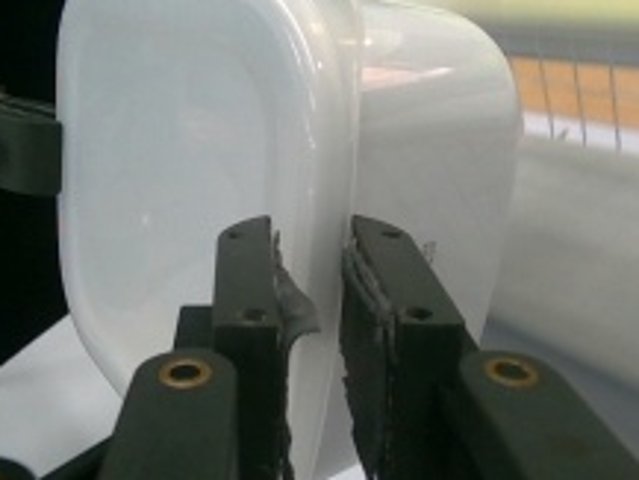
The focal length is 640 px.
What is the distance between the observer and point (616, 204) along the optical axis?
1.386ft

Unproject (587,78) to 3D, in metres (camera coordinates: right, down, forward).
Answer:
(0.188, -0.115, 0.472)

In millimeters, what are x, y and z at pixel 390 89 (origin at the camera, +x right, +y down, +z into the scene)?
(13, -29, 127)

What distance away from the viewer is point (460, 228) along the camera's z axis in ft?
0.552

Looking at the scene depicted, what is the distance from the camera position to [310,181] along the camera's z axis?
10.0cm

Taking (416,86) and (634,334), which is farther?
(634,334)

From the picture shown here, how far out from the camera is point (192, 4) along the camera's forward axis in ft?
0.440

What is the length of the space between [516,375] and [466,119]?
9.2cm

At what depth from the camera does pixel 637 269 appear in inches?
14.96

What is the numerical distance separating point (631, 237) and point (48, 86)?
1.022m

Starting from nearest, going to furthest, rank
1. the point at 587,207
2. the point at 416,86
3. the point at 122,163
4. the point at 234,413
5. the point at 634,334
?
1. the point at 234,413
2. the point at 416,86
3. the point at 122,163
4. the point at 634,334
5. the point at 587,207

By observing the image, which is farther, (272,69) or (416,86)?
(416,86)

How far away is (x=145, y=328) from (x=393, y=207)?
3.28 inches

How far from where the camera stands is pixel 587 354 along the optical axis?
1.147 ft

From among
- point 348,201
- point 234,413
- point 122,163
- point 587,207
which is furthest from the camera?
point 587,207

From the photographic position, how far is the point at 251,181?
125 mm

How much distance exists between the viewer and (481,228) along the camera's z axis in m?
0.174

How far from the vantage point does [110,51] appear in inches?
6.80

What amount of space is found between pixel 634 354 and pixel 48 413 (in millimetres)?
400

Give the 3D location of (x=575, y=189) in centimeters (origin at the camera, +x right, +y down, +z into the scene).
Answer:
(16.9, -3.4, 44.6)

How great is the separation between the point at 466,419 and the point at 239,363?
26 mm

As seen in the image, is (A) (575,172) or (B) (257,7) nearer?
(B) (257,7)
